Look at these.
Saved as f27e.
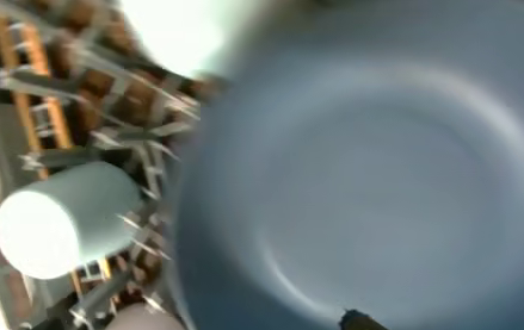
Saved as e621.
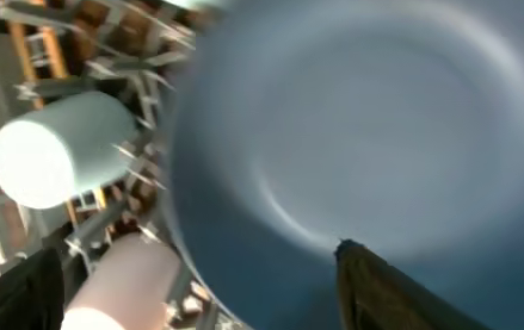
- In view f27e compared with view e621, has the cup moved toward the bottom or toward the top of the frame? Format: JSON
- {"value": "toward the bottom"}
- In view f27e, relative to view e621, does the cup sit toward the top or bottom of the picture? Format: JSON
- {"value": "bottom"}
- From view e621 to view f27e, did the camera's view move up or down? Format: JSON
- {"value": "up"}
